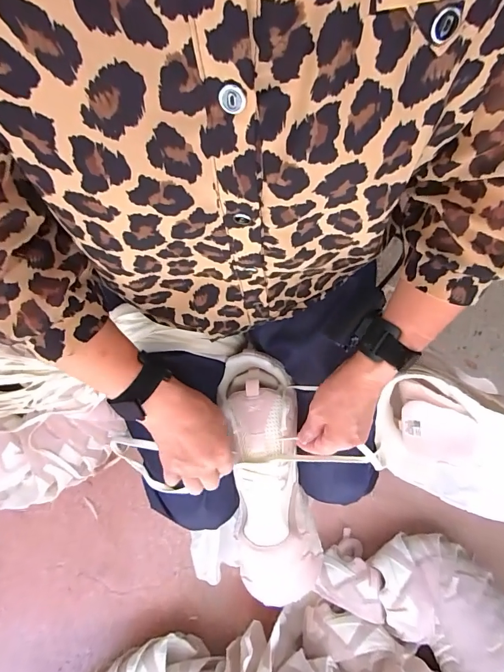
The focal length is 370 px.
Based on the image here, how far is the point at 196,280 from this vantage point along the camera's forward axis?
0.34 metres

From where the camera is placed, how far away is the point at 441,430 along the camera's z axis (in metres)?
0.47

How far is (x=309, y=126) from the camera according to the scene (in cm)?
17.7

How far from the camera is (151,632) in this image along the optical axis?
2.502ft

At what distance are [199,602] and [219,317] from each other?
696mm

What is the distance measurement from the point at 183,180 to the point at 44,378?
68.3cm

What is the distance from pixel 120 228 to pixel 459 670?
2.974ft

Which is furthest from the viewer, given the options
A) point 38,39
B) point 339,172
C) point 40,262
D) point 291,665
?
point 291,665

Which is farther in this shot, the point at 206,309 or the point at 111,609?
the point at 111,609

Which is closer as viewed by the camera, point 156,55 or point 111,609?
point 156,55

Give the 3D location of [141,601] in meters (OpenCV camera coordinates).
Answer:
(-0.229, 0.552, 0.776)

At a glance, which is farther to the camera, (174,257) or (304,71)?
(174,257)

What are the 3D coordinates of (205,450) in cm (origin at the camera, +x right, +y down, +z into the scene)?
(-4.5, 11.1, 36.4)

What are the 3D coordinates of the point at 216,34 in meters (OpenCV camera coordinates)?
(-0.014, -0.119, 0.147)

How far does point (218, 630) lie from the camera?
29.86 inches

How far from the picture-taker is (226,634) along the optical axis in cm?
75.5

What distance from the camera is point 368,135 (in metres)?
0.19

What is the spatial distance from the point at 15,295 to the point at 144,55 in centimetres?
18.6

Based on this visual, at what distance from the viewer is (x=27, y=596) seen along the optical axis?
2.571 ft

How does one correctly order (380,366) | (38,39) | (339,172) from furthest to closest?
1. (380,366)
2. (339,172)
3. (38,39)

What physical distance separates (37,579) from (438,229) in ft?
3.24

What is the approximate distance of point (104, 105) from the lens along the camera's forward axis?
0.545 ft

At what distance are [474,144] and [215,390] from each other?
0.35m
